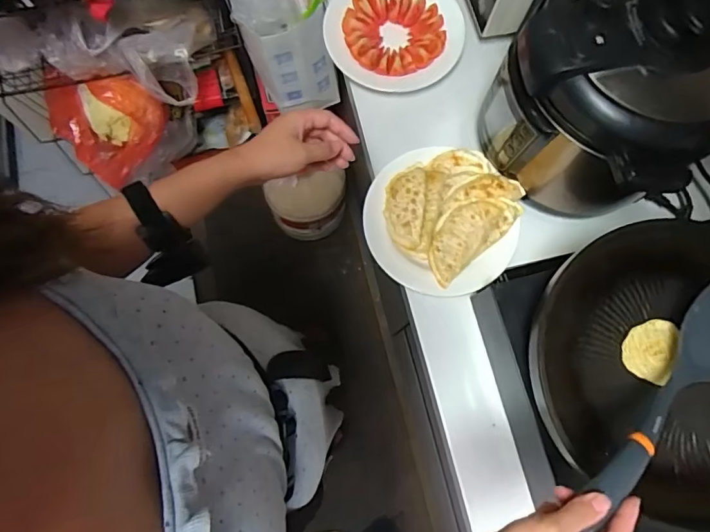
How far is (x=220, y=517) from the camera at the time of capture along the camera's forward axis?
0.897ft

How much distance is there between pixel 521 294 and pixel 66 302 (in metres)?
0.499

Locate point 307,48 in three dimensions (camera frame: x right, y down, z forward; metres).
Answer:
(-0.091, -0.419, 0.908)

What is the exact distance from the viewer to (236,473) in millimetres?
309

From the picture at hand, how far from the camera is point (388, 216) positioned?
68.7 centimetres

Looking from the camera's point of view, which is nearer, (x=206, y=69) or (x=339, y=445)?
(x=206, y=69)

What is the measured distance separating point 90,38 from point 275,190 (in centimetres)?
50.8

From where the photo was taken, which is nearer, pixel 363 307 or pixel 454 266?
pixel 454 266

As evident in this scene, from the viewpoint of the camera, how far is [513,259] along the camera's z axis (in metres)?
0.699

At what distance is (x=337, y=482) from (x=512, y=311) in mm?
999

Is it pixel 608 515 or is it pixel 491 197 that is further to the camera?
pixel 491 197

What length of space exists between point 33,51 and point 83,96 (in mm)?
114

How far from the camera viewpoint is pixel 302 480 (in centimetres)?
46.6

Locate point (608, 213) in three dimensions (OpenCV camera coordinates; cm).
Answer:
(38.1, -7.9, 71.0)

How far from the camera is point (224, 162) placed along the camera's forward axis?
448 millimetres

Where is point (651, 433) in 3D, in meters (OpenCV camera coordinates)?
(0.269, 0.152, 0.428)

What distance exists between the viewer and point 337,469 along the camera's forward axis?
138.6 cm

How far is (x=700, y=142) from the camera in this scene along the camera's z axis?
48.8 centimetres

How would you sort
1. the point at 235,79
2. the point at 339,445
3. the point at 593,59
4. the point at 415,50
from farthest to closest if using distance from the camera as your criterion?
the point at 339,445
the point at 235,79
the point at 415,50
the point at 593,59

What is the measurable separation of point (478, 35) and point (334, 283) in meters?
0.849

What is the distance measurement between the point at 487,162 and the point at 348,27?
0.307 m

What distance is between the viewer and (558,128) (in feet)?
1.778

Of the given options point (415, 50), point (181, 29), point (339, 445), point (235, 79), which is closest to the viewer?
point (415, 50)
